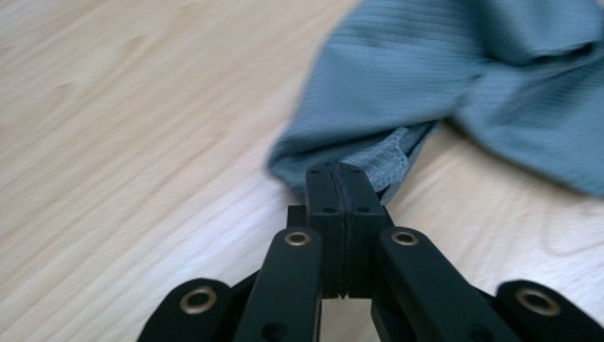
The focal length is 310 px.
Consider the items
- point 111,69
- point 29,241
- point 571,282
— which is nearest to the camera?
point 571,282

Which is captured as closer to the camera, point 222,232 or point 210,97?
point 222,232

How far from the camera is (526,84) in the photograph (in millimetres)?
119

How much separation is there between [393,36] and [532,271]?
0.348 feet

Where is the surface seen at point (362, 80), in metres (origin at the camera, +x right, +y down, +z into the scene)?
(0.025, -0.038, 0.128)

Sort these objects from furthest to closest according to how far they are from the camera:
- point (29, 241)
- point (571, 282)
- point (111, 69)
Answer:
point (111, 69)
point (29, 241)
point (571, 282)

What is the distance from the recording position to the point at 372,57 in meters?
0.13

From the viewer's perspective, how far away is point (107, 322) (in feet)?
0.40

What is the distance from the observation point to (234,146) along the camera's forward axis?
0.15 meters

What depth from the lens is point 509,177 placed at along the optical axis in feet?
0.41

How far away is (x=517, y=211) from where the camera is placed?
0.386 feet

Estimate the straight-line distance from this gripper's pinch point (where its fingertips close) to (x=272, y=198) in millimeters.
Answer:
27

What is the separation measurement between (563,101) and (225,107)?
144 mm

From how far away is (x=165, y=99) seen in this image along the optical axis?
16.4cm

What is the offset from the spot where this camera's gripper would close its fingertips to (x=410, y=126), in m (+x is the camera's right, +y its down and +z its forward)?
(0.034, -0.025, 0.009)

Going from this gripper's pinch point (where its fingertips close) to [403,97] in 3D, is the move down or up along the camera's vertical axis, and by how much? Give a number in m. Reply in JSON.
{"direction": "up", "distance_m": 0.037}

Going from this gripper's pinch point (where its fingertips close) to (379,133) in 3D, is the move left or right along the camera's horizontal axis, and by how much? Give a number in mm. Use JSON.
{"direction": "right", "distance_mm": 21}

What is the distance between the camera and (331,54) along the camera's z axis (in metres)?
0.13

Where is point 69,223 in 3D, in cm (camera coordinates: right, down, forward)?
(-10.7, 2.4, 14.1)

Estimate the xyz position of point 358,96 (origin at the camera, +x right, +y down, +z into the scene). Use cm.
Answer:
(2.3, -3.0, 12.5)

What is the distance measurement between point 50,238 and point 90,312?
42 mm

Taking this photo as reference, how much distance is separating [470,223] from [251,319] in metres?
0.10

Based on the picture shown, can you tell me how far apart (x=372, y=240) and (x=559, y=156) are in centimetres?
8.3

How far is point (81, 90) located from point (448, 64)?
0.19 metres

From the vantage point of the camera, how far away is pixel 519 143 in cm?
11.0

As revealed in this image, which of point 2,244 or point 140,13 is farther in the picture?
point 140,13

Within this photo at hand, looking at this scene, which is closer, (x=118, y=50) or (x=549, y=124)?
(x=549, y=124)
